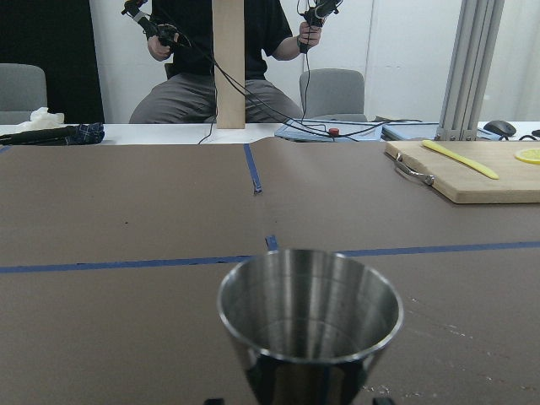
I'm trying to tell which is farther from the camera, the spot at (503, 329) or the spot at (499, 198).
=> the spot at (499, 198)
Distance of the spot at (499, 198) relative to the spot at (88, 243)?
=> roughly 45.5 centimetres
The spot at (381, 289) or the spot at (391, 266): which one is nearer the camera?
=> the spot at (381, 289)
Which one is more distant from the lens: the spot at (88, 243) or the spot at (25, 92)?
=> the spot at (25, 92)
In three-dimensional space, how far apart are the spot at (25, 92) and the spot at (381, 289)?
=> roughly 248.8 centimetres
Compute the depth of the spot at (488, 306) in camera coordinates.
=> roughly 29.0 centimetres
